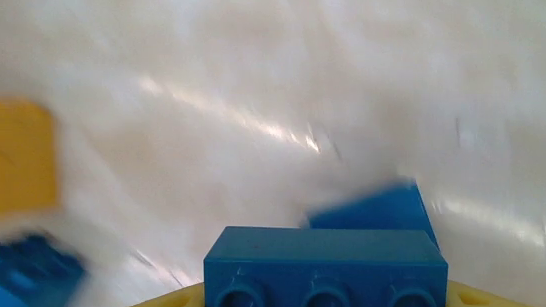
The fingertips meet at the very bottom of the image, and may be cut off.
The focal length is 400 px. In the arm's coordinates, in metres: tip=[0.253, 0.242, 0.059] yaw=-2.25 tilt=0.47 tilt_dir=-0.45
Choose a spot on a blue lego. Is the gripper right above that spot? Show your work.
Blue lego: pixel (326, 305)
Going straight down, the gripper lands at: (319, 302)
Gap right in the image ~ 0.003 m
Gap up in the image ~ 0.005 m
Image right, in the arm's axes = (cos(yaw), sin(yaw)) = (cos(-2.25), sin(-2.25)) = (-0.628, -0.778)
Image up, in the arm's axes = (-sin(yaw), cos(yaw)) = (0.778, -0.628)
Move = gap right * image right + gap up * image up = 0.003 * (-0.628, -0.778) + 0.005 * (0.778, -0.628) = (0.002, -0.005) m
Target = tip + move = (0.253, 0.242) + (0.002, -0.005) = (0.255, 0.237) m
Distance to move = sqrt(0.002**2 + (-0.005)**2) = 0.005 m
Lined up (within 0.02 m)? 0.005 < 0.02, so yes
